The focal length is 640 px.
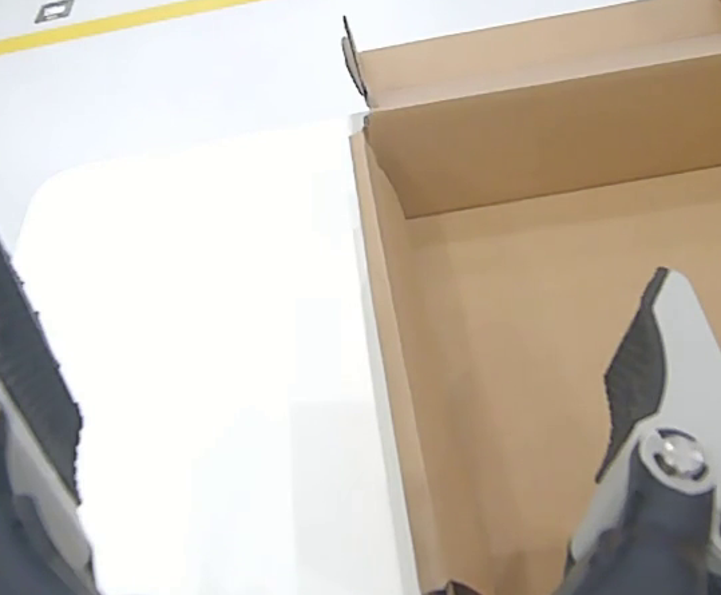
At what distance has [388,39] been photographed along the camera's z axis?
1.71 metres

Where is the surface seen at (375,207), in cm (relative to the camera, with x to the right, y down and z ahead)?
(0.7, -3.9, 27.9)

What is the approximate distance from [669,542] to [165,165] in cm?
40.6

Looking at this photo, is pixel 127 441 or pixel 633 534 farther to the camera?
pixel 127 441

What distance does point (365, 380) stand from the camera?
1.054 feet

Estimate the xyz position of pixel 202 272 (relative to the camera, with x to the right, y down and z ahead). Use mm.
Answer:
(-92, -15, 372)

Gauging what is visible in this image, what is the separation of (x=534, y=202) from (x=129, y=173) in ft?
0.87

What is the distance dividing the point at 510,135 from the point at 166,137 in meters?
1.43

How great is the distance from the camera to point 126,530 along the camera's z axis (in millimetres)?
288

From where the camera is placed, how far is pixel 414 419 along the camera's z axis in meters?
0.22

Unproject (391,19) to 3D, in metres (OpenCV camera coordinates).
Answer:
(0.090, -0.790, 1.767)

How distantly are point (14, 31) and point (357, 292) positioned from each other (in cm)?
224.3

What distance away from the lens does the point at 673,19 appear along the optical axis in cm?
52.5

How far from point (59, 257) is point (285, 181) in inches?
5.92

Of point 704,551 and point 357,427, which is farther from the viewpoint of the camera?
point 357,427

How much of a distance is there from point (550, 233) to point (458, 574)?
199mm

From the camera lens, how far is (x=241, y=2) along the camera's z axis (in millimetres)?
1930

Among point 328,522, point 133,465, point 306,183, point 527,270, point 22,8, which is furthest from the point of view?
point 22,8

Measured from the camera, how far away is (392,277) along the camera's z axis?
26.4 cm

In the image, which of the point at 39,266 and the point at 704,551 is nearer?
the point at 704,551

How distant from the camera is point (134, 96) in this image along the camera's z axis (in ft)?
5.67

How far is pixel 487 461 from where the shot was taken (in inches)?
10.91

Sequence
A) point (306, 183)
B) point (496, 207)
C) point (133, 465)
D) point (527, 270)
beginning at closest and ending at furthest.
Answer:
point (133, 465) → point (527, 270) → point (496, 207) → point (306, 183)
